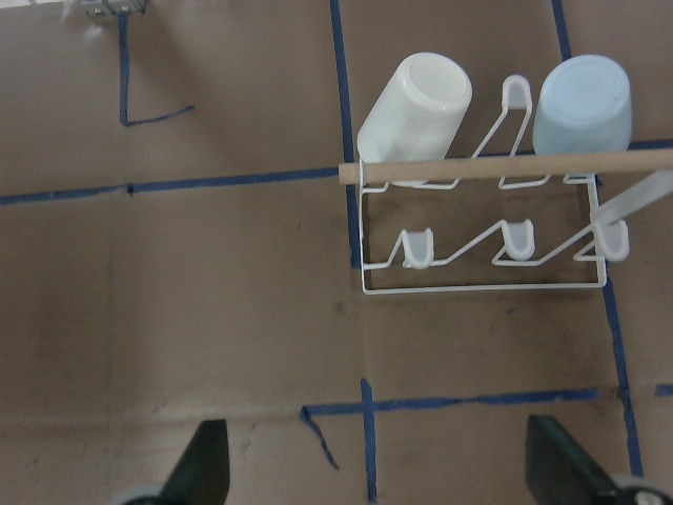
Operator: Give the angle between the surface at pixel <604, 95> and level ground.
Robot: 11°
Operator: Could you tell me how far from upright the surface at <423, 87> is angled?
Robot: 75°
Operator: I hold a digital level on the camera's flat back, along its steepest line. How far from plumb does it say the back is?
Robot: 79°
